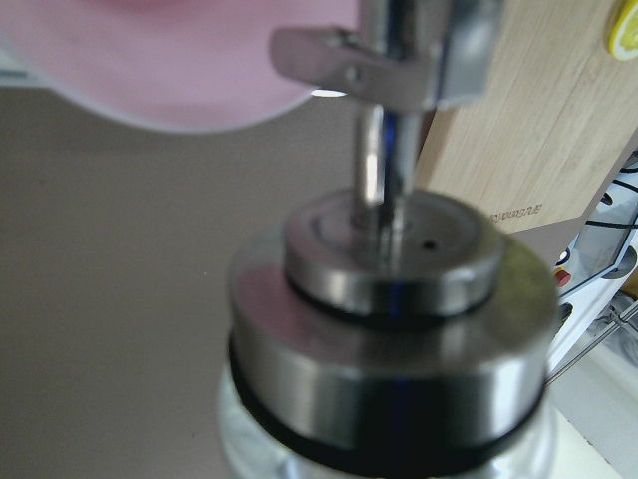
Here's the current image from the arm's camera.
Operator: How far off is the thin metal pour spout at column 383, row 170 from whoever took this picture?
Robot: Approximately 4.8 inches.
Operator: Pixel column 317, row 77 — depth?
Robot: Approximately 3.8 inches.
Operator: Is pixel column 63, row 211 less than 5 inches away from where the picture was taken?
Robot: No.
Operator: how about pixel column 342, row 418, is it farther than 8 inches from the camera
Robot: No.
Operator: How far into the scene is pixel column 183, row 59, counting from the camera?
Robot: About 4.0 inches.
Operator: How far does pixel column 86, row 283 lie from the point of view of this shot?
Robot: Depth: 9.7 inches.
